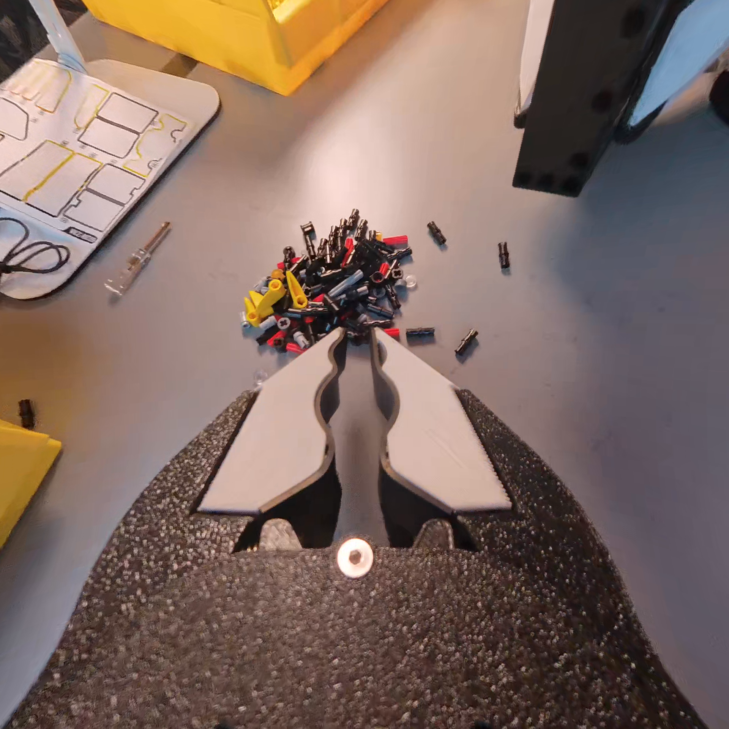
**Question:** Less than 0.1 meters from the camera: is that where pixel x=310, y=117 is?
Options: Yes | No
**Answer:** No

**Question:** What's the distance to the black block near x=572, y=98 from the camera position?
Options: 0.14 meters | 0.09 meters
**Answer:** 0.09 meters

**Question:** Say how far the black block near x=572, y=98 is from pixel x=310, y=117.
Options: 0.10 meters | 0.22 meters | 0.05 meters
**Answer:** 0.22 meters

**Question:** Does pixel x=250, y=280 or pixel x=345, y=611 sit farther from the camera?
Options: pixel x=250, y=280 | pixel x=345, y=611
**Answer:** pixel x=250, y=280

